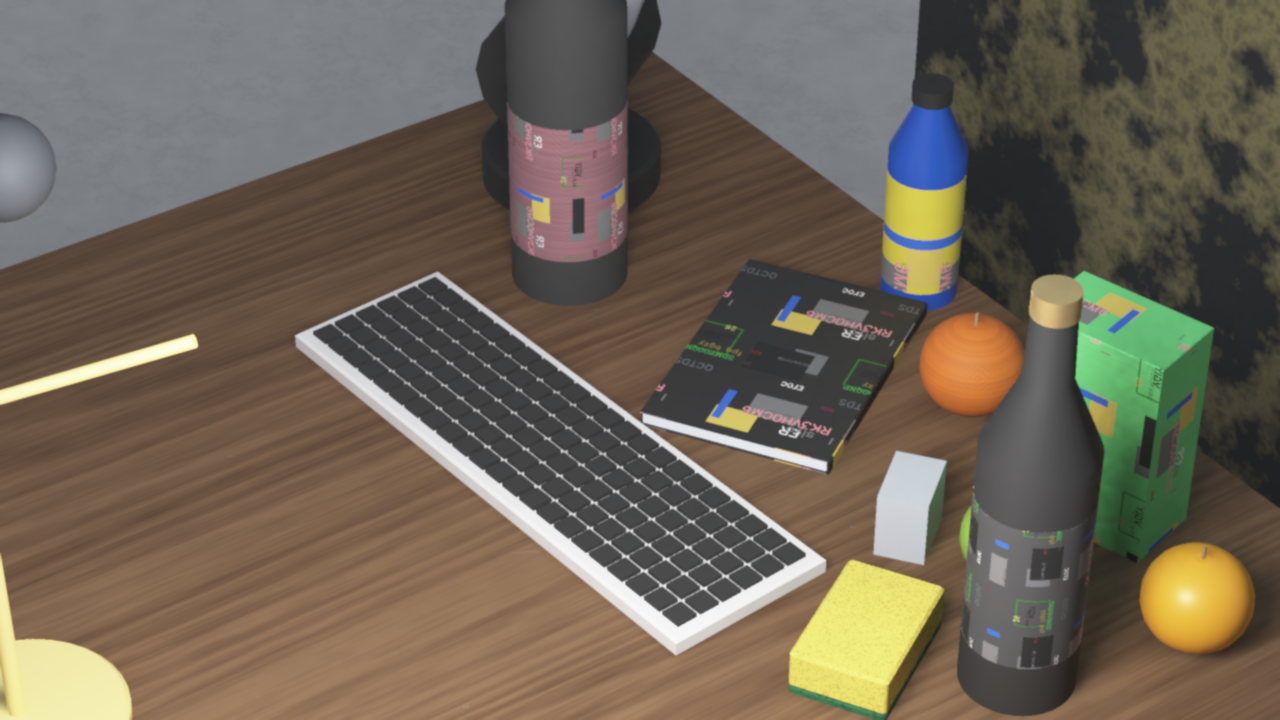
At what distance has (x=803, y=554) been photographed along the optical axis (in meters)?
1.931

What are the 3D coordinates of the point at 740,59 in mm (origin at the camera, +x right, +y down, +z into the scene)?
(142, -425, 4119)

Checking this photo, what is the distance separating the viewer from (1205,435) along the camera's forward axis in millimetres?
2565

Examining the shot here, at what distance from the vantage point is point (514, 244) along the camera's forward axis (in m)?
2.188

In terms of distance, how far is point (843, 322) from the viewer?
2.152m

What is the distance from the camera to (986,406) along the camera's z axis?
6.722ft

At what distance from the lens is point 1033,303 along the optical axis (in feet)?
5.519

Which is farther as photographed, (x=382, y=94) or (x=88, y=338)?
(x=382, y=94)

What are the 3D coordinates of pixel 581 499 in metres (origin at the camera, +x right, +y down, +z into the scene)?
(-0.040, 0.095, 1.976)

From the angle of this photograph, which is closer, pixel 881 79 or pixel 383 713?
pixel 383 713

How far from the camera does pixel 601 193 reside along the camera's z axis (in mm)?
2137

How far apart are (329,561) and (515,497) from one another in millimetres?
134

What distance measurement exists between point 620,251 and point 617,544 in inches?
12.67

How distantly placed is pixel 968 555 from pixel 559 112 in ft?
1.606

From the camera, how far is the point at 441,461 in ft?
6.654

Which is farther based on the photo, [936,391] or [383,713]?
[936,391]

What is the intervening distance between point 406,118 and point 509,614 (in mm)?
2154
